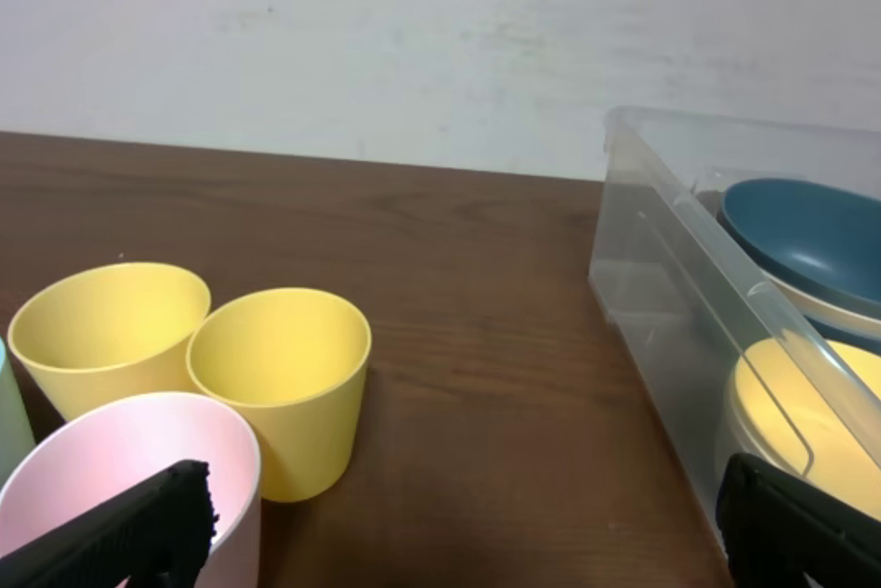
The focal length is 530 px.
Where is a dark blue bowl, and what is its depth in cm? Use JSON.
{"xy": [839, 243], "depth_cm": 40.6}
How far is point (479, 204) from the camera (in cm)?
54.4
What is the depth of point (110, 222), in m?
0.45
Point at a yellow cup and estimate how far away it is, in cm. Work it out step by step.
Pixel: (281, 344)
Opposite edges: (247, 295), (346, 462)
Size in the image = √((346 - 247)² + (462 - 295)²) = 194 px
True size ≈ 9.5 cm
Distance = focal length × true size / size in the image = 530 × 9.5 / 194 = 26.0 cm
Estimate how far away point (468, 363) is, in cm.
35.6
